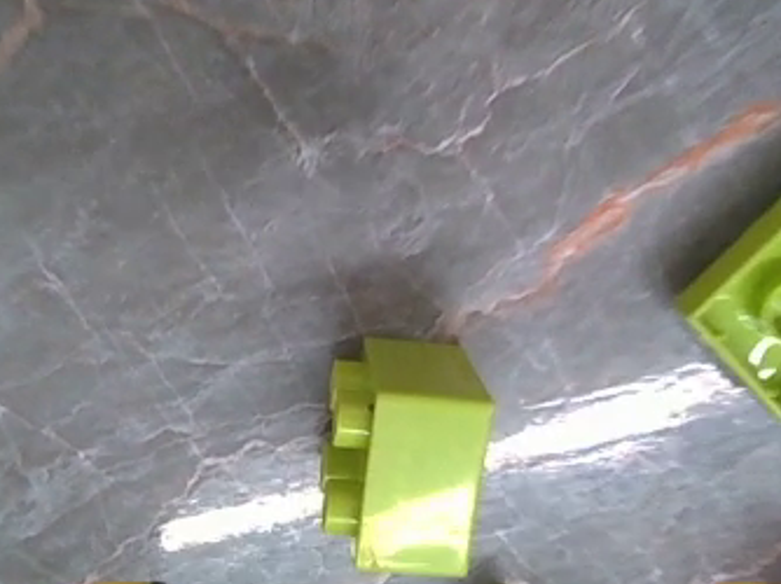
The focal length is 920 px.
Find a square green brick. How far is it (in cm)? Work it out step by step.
Pixel: (412, 405)
Endpoints: (391, 572), (419, 344)
Span in the image = sqrt((419 - 391)^2 + (572 - 344)^2) = 230 px
True span ≈ 3.9 cm
Distance = focal length * true span / span in the image = 920 * 3.9 / 230 = 15.6 cm
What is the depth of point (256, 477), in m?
0.178
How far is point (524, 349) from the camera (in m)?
0.178
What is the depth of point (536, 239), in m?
0.173
